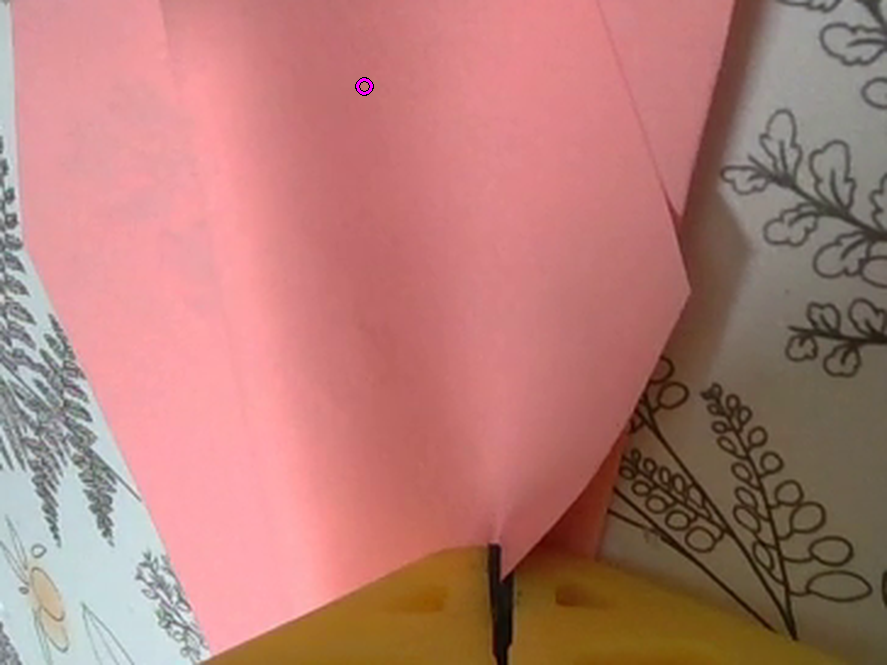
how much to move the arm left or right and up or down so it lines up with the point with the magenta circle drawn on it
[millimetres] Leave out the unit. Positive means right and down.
-12, -48
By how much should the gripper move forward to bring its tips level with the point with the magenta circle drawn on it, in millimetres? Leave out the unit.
12
